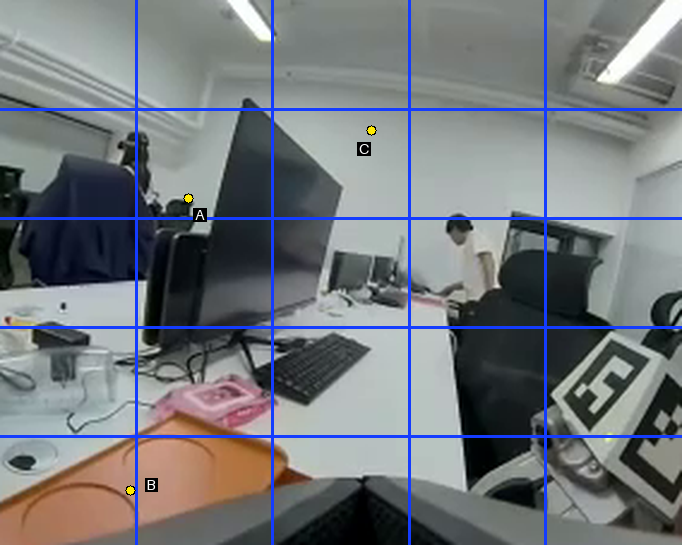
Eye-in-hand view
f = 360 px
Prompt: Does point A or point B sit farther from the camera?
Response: point A

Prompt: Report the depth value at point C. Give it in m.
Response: 3.81

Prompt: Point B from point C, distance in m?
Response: 3.99

